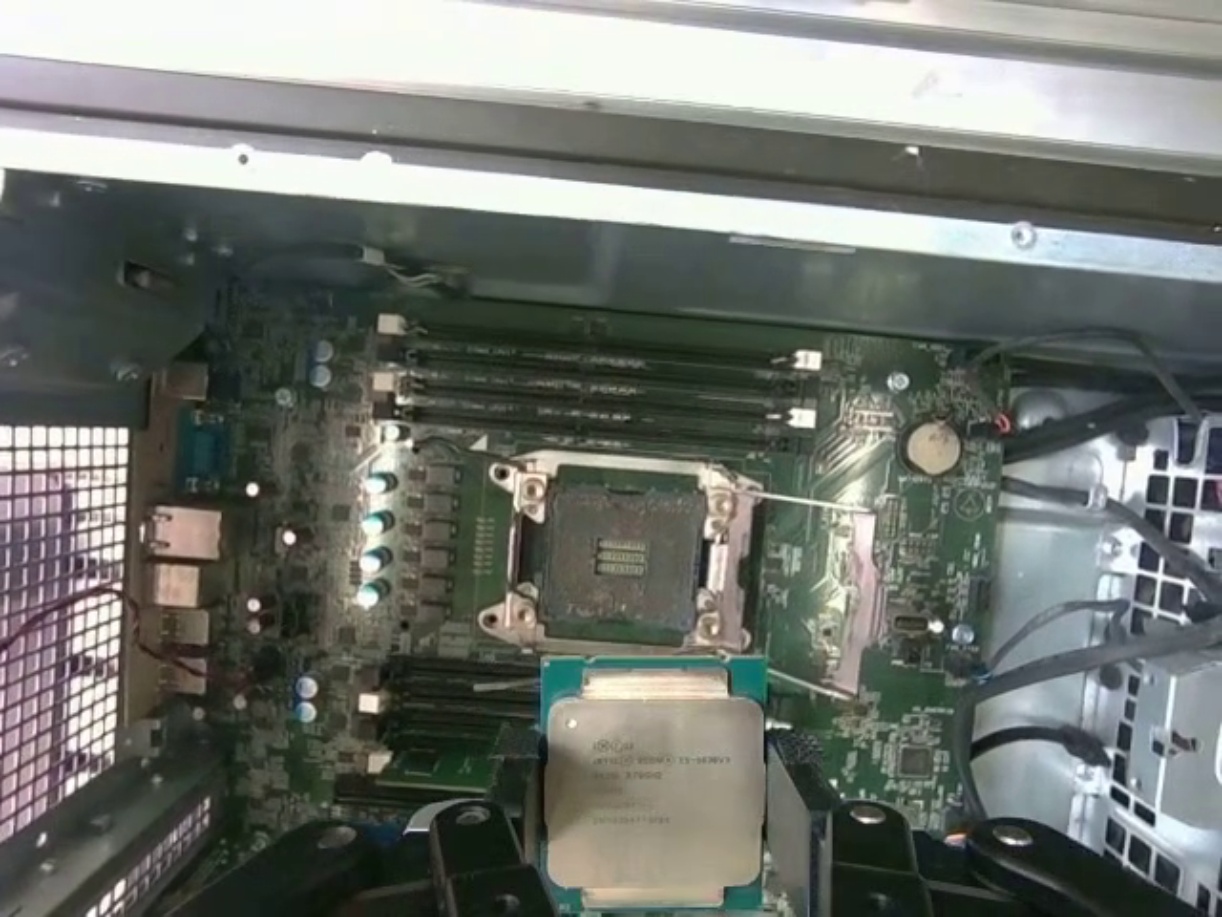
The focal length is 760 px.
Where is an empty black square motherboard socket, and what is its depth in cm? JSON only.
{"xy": [615, 558], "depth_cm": 28.6}
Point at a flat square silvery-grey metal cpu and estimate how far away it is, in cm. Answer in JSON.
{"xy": [650, 784], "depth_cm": 14.3}
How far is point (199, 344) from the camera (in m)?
0.267
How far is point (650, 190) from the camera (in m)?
0.133
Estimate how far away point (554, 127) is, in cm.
13.1
